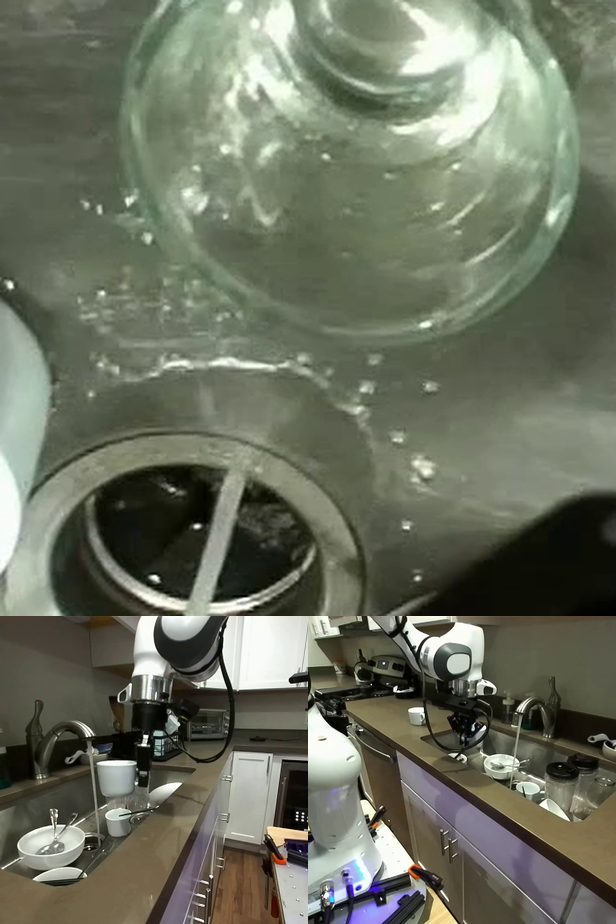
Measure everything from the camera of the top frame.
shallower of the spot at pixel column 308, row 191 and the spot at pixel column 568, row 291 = The spot at pixel column 308, row 191
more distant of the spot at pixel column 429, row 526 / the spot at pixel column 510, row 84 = The spot at pixel column 429, row 526
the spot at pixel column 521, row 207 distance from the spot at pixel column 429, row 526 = 194 millimeters
